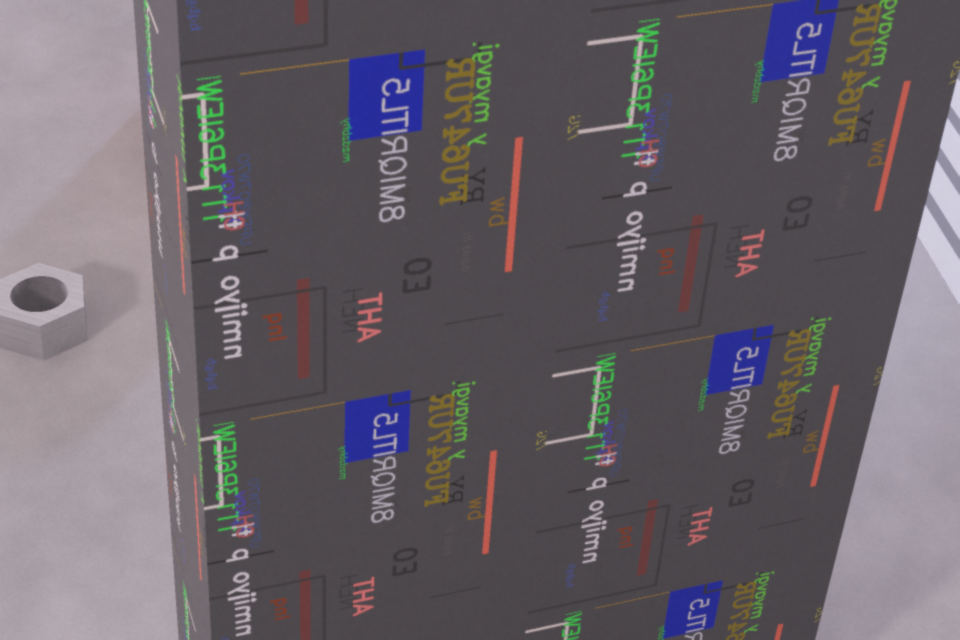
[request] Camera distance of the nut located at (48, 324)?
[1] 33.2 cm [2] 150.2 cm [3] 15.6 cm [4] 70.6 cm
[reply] 4
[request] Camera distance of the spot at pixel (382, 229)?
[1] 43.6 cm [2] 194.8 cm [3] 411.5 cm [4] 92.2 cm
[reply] 1
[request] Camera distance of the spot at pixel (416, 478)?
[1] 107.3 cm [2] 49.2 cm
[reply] 2
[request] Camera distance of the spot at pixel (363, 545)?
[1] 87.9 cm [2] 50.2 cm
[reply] 2
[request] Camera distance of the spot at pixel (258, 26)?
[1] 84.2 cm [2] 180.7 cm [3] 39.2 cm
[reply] 3
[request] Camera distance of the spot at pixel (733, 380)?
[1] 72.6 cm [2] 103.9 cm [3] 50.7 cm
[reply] 3
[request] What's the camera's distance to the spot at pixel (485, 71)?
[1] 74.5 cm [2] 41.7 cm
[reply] 2
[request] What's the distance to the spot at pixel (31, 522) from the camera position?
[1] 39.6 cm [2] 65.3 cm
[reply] 2
